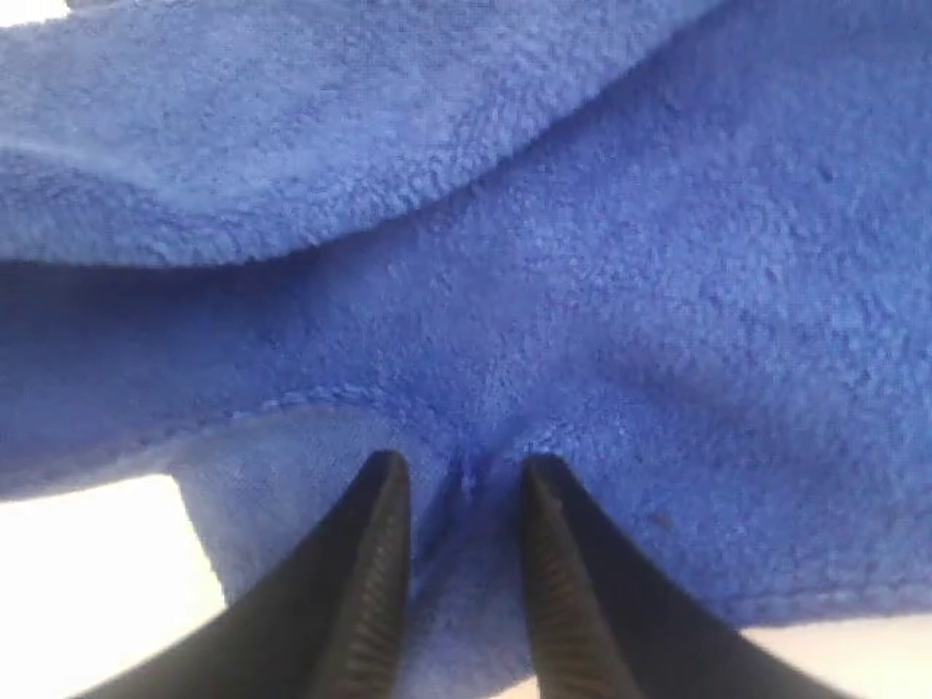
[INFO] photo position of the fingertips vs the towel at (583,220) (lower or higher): lower
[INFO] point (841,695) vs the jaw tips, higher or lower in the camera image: lower
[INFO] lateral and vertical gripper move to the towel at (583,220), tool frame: right: 19 millimetres, up: 47 millimetres
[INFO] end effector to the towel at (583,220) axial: 9 millimetres
